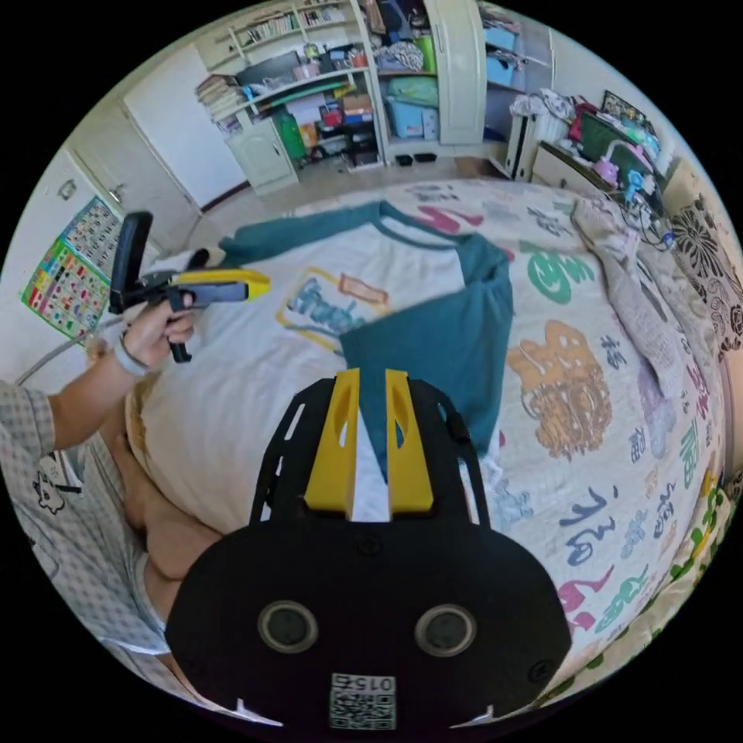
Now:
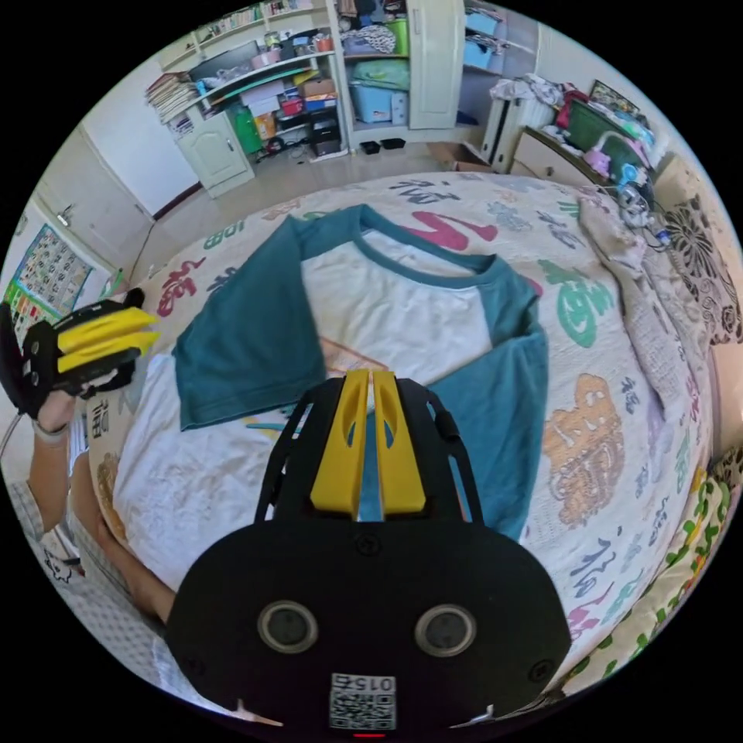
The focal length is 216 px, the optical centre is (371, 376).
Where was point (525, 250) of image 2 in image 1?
[508, 232]
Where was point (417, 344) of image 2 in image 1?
[409, 281]
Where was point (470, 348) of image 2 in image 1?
[447, 286]
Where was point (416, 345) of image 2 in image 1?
[407, 282]
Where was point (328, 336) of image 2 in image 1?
[347, 274]
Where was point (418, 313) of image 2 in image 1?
[412, 264]
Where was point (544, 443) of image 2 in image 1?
[513, 362]
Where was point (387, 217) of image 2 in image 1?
[399, 209]
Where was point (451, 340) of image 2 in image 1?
[434, 280]
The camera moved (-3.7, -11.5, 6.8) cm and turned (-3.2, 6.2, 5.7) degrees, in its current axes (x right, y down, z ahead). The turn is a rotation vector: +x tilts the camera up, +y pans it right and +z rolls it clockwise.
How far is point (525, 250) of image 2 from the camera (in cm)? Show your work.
Match in image 1: (508, 232)
Lens distortion: too large to triangulate
Estimated depth ≈ 23.6 cm
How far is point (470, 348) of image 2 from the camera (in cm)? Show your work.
Match in image 1: (447, 286)
Lens distortion: too large to triangulate
Estimated depth ≈ 20.2 cm
